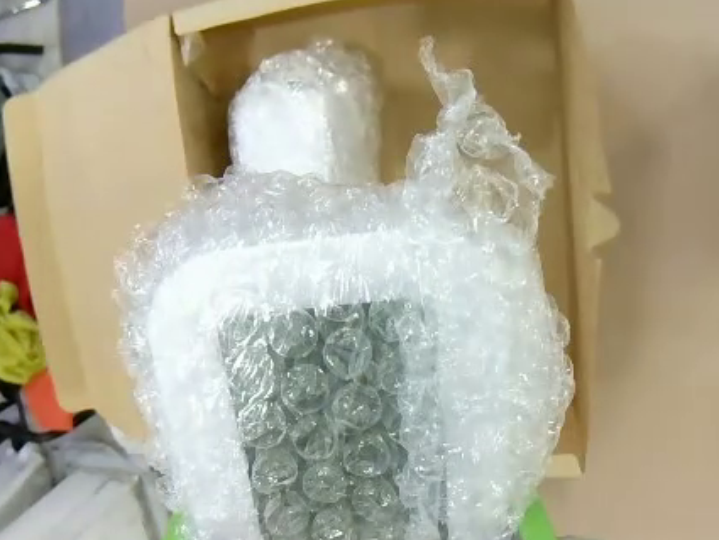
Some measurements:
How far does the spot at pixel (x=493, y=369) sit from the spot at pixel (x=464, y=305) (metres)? 0.013
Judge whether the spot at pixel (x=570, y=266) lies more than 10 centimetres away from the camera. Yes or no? yes
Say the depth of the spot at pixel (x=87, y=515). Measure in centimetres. 142.2
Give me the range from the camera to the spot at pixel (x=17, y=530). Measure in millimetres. 1340
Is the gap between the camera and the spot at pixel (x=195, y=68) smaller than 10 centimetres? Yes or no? no
